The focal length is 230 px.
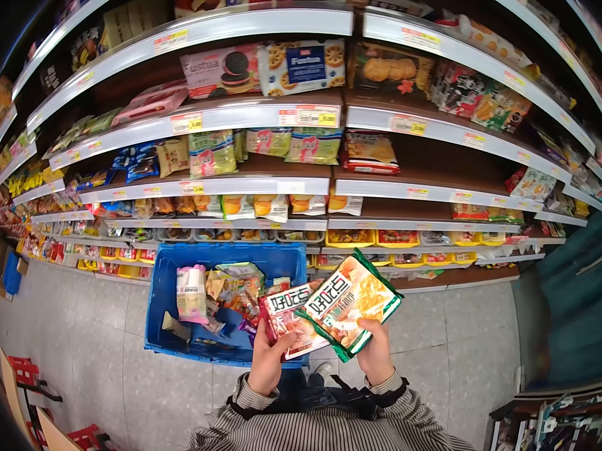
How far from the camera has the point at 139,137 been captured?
53.1 cm

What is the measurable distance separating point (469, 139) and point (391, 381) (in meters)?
0.514

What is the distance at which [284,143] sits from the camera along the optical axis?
544mm

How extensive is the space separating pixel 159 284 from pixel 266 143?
2.117 feet

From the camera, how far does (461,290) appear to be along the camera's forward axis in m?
1.348

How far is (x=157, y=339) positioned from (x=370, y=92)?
0.992m

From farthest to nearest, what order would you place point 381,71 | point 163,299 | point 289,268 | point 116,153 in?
point 289,268, point 163,299, point 116,153, point 381,71

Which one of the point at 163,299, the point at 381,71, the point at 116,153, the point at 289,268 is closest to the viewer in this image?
the point at 381,71

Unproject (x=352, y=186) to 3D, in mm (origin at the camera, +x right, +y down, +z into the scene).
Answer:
(121, -94, 535)

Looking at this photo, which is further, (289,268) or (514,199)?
(289,268)

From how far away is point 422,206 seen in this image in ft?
2.251

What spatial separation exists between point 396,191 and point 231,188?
411 millimetres

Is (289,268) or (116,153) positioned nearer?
(116,153)

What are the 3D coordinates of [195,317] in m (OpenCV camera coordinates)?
(-0.402, 0.343, 0.763)

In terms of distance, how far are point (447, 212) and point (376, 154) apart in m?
0.387

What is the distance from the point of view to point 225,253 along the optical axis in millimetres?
827

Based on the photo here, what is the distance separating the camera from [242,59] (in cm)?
33.5

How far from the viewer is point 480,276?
1.324 metres

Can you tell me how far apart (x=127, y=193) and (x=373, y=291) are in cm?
69.0

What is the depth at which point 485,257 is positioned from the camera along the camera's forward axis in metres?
0.983

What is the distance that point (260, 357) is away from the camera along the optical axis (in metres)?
0.332

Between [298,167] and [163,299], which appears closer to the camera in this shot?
[298,167]

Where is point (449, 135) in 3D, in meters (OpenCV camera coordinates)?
(0.298, -0.187, 0.371)
